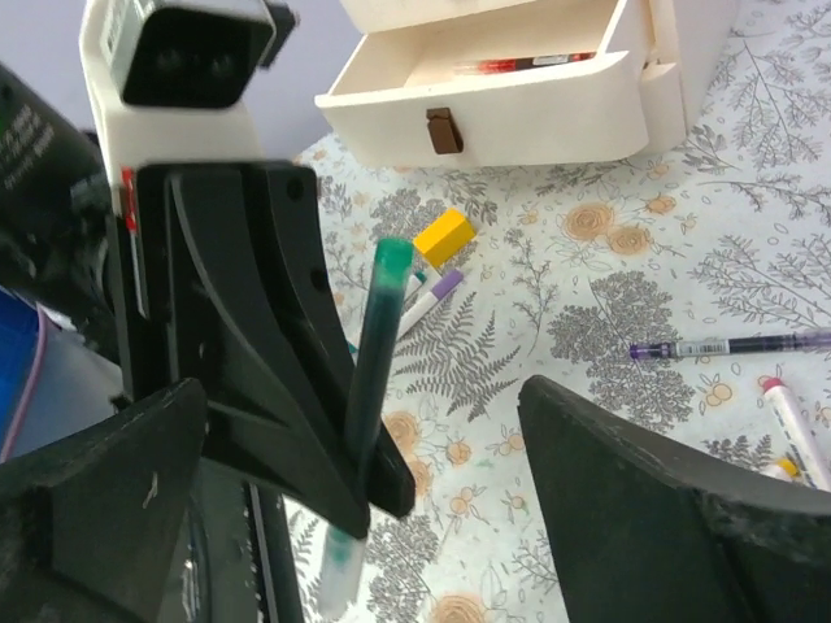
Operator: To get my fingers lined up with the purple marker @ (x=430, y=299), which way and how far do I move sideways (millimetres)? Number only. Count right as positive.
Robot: +59
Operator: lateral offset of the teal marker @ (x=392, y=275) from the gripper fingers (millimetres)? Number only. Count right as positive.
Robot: +8
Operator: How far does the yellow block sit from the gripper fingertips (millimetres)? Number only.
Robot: 379
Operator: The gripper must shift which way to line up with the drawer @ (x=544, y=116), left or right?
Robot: right
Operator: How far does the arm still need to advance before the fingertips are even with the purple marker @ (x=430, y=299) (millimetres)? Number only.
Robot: 252
